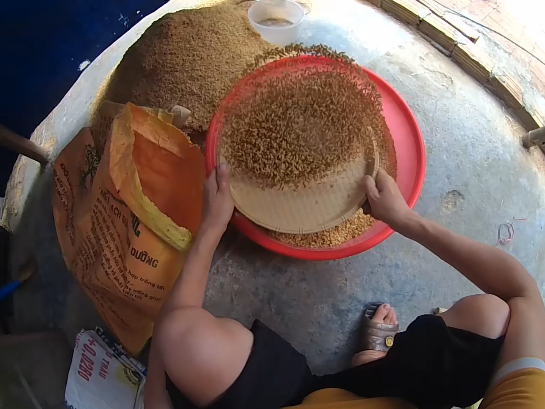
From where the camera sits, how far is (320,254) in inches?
18.20

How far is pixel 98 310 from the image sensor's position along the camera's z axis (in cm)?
59.7

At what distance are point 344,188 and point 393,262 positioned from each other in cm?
28.8

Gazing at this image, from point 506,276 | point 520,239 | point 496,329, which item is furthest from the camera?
point 520,239

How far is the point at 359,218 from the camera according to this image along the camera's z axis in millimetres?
517

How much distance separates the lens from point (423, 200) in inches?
23.23

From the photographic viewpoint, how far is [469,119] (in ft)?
2.044

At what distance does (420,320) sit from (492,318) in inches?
3.72

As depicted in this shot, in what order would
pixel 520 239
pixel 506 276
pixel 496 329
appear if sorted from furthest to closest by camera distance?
pixel 520 239
pixel 506 276
pixel 496 329

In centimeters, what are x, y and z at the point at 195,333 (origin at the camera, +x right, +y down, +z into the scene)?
(-8.2, 13.0, 22.9)

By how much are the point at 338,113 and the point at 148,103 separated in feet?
1.757

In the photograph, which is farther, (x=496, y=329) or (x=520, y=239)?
(x=520, y=239)

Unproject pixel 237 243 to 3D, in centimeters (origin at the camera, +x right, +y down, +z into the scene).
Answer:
(-8.7, 9.4, 61.8)

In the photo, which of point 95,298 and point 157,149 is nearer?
point 157,149

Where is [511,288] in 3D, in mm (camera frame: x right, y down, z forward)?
(312, 114, 213)

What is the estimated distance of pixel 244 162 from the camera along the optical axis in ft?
1.225

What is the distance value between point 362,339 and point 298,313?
16.6cm

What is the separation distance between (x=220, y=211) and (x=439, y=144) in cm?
63.5

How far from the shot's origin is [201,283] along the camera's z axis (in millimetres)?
376

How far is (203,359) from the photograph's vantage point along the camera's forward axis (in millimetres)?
217

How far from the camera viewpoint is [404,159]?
0.533m

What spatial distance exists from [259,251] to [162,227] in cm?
27.8
